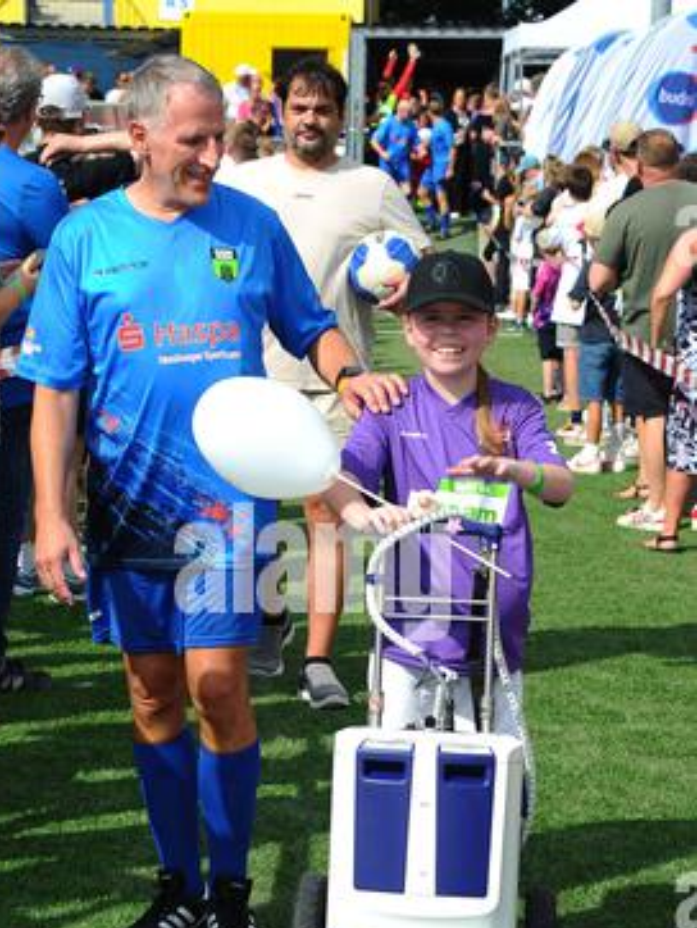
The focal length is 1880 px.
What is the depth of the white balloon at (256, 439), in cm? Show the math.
Edges: (193, 440), (335, 440)
Real size ≈ 29.3 cm
Apparent size = 335 - 193 = 142 px
Distance = focal length · real size / apparent size = 1880 · 29.3 / 142 = 387.9 cm
